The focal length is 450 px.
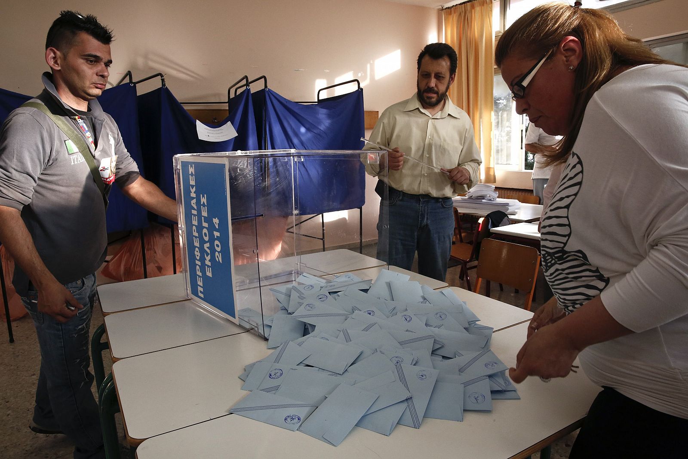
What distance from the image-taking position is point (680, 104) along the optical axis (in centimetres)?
61

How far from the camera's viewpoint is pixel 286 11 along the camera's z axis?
15.6 ft

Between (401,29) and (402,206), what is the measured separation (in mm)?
4090

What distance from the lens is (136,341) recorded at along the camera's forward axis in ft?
4.11

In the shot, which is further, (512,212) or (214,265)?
(512,212)

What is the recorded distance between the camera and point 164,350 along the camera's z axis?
3.91ft

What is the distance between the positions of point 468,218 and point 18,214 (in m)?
3.68

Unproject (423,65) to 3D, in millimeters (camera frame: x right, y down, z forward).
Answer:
(434, -893, 2428)

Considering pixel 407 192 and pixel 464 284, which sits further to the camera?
pixel 464 284

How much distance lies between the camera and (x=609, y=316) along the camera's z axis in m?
0.66

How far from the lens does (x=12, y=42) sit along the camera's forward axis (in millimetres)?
3514

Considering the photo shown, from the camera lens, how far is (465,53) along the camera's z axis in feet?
18.5

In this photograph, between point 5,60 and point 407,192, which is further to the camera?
point 5,60

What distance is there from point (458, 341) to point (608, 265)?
47 centimetres

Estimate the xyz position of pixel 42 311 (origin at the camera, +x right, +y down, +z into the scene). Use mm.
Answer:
(-964, 262, 1427)

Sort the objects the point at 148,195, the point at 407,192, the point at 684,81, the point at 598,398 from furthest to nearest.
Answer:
1. the point at 407,192
2. the point at 148,195
3. the point at 598,398
4. the point at 684,81

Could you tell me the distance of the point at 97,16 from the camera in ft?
12.4

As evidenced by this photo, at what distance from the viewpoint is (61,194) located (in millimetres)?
1488

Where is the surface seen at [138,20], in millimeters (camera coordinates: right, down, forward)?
(-1833, -1861, 3979)

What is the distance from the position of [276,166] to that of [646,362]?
3.44 ft

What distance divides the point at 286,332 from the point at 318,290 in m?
0.24

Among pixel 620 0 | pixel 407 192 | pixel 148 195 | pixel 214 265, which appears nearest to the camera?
pixel 214 265

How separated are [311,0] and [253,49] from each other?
0.92 meters
